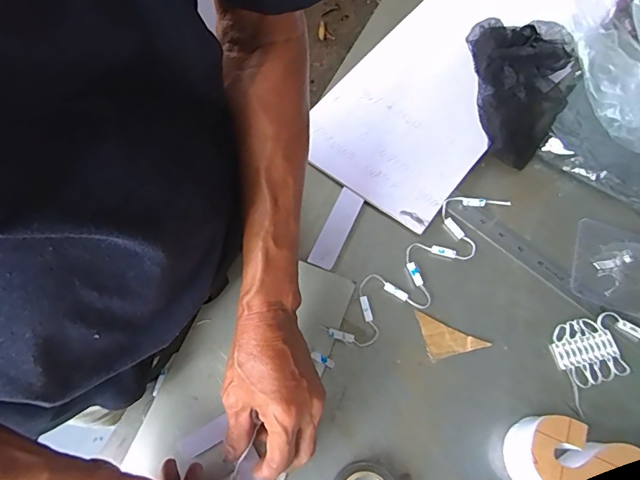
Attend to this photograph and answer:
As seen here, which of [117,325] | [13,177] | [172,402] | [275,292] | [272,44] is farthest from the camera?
[172,402]

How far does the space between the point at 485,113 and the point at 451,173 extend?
0.276 feet

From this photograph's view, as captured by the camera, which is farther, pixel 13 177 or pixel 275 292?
pixel 275 292

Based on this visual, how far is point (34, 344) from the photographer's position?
25.0 centimetres

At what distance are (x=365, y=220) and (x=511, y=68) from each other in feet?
0.845

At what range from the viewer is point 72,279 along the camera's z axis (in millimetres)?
247

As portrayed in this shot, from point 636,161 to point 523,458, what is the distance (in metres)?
0.384

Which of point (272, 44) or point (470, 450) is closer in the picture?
point (272, 44)

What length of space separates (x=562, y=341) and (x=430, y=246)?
6.40 inches

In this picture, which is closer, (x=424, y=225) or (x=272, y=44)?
(x=272, y=44)

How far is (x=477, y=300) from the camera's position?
474 mm

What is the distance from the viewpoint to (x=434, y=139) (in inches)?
21.64

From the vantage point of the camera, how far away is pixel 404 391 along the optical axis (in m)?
0.432

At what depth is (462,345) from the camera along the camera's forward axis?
0.451 meters

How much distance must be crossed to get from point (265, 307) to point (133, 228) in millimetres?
139

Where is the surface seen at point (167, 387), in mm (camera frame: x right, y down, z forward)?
(-147, 142, 418)

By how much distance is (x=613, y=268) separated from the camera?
0.485 meters

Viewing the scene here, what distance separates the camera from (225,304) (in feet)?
1.453

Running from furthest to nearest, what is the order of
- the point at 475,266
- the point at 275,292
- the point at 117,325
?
1. the point at 475,266
2. the point at 275,292
3. the point at 117,325

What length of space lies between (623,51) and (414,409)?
1.730 ft

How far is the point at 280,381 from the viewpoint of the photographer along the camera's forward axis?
0.337 metres

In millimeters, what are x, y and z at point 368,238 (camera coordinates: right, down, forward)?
(55, -1, 495)

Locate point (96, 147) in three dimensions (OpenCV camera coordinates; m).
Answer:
(-0.119, -0.049, 0.232)
